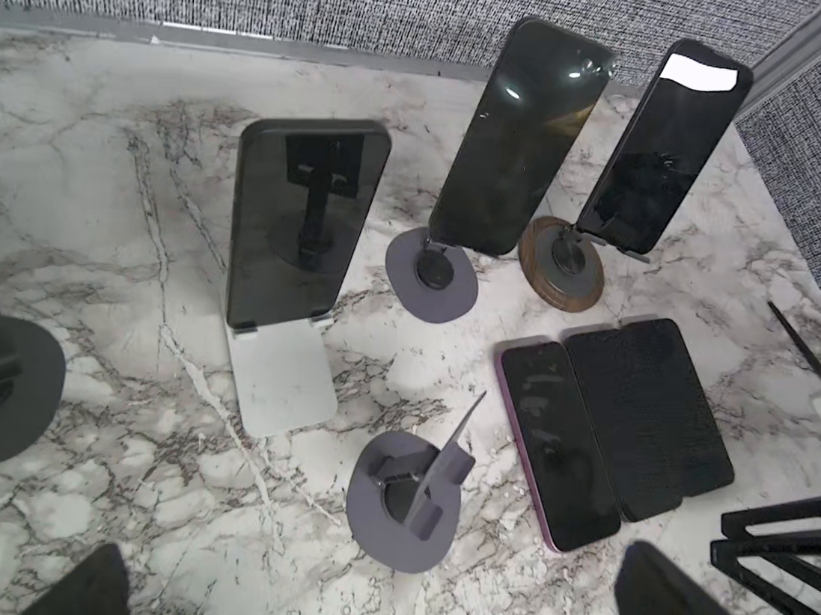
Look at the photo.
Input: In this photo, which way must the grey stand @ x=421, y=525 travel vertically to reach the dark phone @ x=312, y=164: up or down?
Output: Up
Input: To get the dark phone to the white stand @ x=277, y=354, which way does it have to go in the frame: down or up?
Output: Down
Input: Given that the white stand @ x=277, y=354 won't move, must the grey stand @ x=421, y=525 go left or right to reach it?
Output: Left
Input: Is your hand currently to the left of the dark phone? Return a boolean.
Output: False
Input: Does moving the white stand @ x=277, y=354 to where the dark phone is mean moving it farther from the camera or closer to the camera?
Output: Closer
